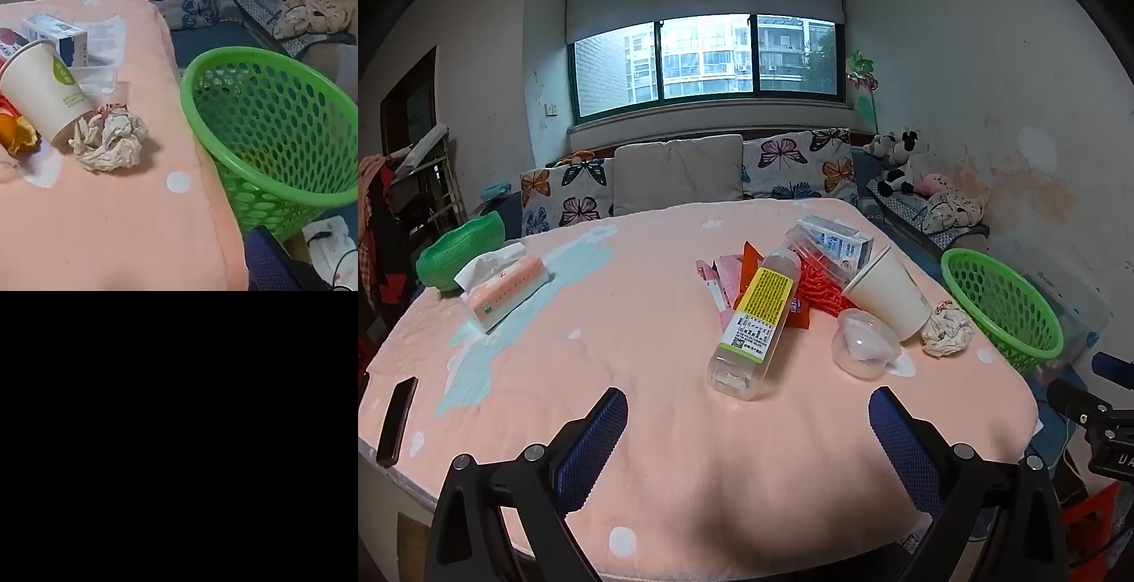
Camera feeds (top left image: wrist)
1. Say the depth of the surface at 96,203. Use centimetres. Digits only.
24.8
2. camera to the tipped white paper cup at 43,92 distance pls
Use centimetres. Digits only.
25.0
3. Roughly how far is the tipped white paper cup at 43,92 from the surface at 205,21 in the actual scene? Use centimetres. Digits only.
122.9
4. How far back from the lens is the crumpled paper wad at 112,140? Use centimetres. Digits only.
25.3
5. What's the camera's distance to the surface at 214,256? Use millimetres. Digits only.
225
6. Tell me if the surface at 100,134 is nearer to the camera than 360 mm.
Yes
